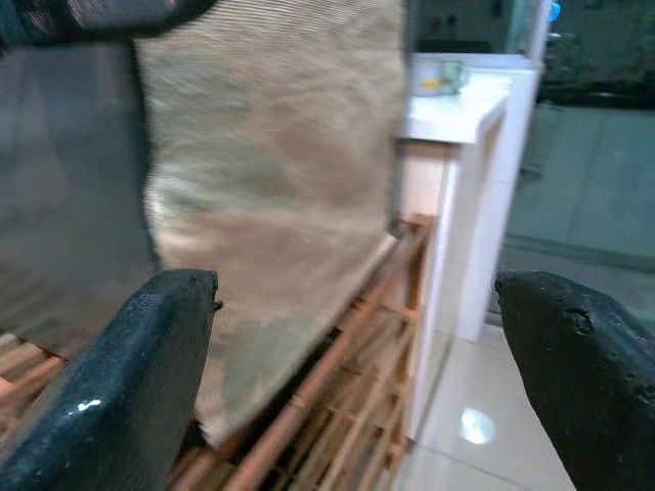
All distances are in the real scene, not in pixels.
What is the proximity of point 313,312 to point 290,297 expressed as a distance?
49 mm

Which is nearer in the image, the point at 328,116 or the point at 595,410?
the point at 595,410

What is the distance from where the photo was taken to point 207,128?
0.213 meters

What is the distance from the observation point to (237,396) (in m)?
0.272

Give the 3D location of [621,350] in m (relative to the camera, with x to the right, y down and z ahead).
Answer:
(0.046, 0.018, 0.062)

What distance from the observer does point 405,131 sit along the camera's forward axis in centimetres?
52.3

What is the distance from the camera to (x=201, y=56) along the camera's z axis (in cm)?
20.1

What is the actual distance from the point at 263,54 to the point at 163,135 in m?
0.077

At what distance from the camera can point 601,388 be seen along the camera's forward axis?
6.6 centimetres

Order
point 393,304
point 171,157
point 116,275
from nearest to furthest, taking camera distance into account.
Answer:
point 171,157
point 116,275
point 393,304

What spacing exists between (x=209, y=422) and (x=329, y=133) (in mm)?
217

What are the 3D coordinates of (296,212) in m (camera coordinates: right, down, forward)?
(-0.018, -0.018, 0.297)

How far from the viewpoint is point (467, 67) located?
0.962 m

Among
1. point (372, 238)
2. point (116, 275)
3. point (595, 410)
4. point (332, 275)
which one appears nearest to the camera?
point (595, 410)

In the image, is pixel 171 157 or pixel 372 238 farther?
pixel 372 238

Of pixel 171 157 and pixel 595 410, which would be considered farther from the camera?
pixel 171 157

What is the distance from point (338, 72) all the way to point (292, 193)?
0.341 ft

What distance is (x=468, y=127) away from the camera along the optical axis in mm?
604

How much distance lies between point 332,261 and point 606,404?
309mm

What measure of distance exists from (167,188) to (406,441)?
35.97 inches

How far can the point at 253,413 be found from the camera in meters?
0.289

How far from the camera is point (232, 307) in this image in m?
0.254

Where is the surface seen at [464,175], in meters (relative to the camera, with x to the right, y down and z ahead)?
(0.247, -0.106, 0.711)
